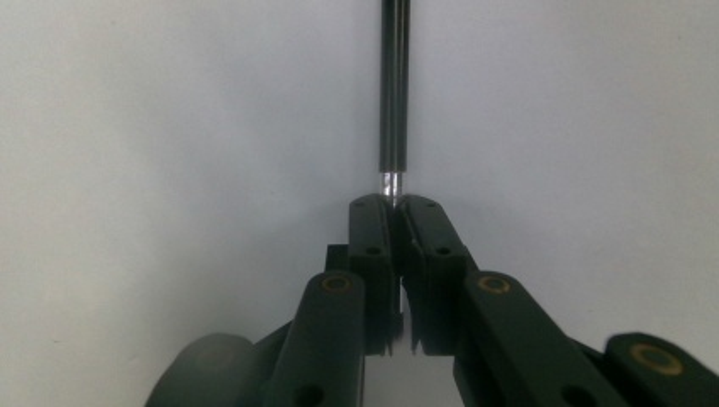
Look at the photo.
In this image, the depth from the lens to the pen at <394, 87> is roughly 9.7 centimetres.
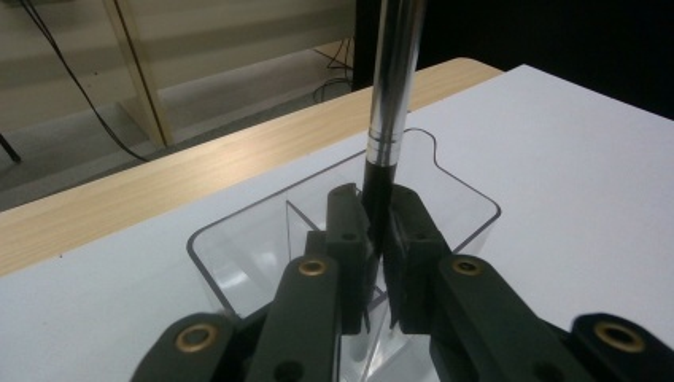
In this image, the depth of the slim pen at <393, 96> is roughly 7.4 centimetres.
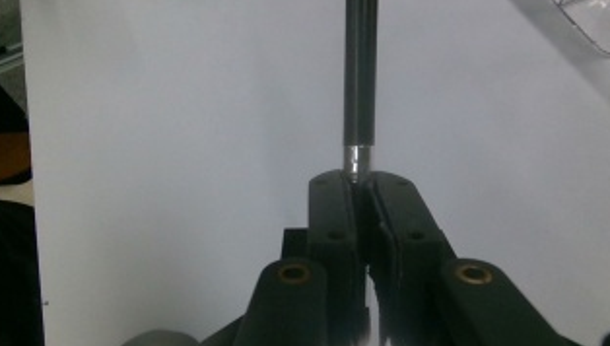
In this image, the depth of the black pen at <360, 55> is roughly 7.9 centimetres.
